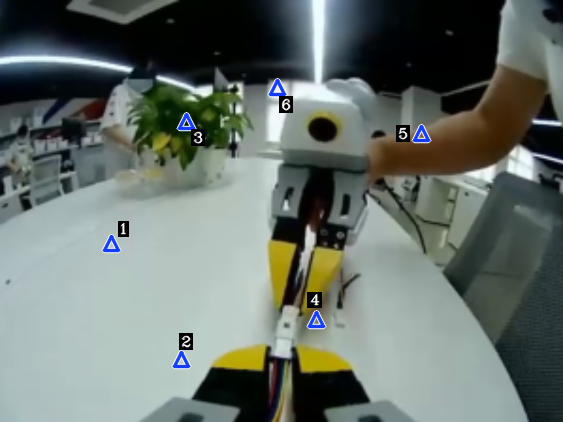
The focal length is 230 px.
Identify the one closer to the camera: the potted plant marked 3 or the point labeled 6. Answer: the potted plant marked 3
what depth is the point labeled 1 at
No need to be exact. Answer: 0.28 m
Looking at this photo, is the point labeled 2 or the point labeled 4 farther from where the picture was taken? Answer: the point labeled 4
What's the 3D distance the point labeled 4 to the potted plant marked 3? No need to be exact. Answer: 0.59 m
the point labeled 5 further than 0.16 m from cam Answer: yes
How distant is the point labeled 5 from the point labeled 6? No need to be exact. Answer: 5.74 m
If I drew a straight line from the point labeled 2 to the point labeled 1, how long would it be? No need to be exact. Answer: 0.26 m
